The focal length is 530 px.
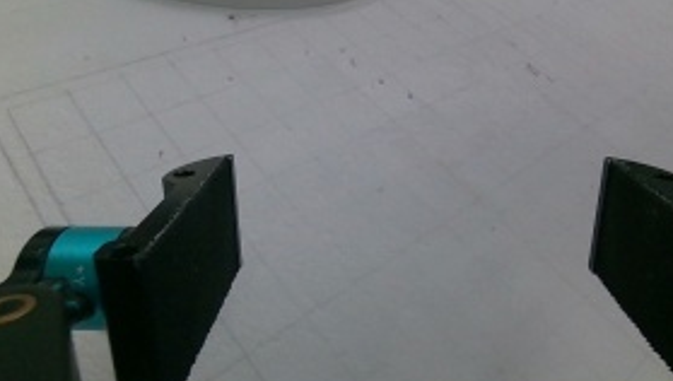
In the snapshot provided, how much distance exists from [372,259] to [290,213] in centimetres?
3.1

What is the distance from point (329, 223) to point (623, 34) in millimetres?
234

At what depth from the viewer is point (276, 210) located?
0.572 ft

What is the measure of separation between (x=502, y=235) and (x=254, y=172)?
9.0 cm

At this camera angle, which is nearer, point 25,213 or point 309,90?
point 25,213

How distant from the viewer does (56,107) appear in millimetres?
189

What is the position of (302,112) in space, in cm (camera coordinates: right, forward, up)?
(-1.3, 20.7, 3.1)

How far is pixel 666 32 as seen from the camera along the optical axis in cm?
30.6

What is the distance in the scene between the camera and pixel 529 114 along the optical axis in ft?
0.756

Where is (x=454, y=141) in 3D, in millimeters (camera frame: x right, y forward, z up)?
(48, 210, 20)

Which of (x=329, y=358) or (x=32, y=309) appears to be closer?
(x=32, y=309)

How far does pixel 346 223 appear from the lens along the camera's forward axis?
176 mm

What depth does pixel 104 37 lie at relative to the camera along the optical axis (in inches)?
8.54

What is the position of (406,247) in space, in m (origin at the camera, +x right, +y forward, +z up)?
(0.023, 0.173, -0.019)

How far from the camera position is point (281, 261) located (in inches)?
6.41

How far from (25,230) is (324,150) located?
9.7 cm

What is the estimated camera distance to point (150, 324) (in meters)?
0.071

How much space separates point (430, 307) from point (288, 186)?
62 mm

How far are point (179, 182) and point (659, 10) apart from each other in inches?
13.91

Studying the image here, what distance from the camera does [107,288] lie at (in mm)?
70

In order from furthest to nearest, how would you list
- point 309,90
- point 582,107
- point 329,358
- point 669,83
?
point 669,83 > point 582,107 > point 309,90 > point 329,358

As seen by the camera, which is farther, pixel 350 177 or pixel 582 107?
pixel 582 107

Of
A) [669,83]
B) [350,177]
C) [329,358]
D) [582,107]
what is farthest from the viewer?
[669,83]
